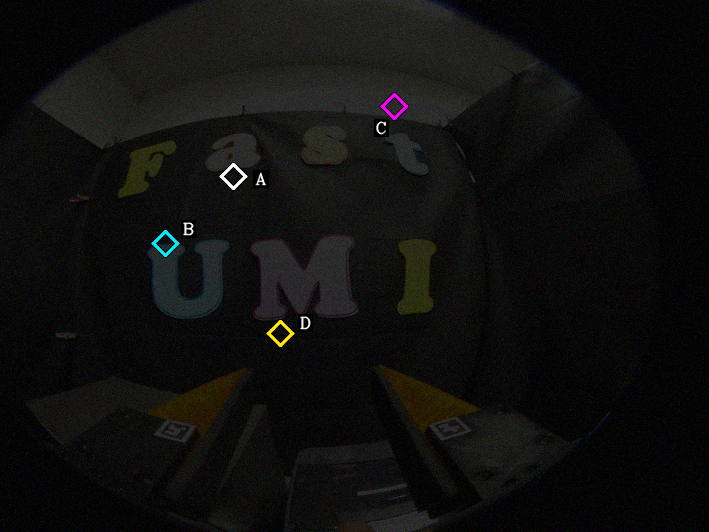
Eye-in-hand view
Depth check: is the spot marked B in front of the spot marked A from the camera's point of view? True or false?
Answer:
true
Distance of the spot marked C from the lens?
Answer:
39.9 inches
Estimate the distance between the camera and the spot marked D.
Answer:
28.2 inches
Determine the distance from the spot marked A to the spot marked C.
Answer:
38.6 inches
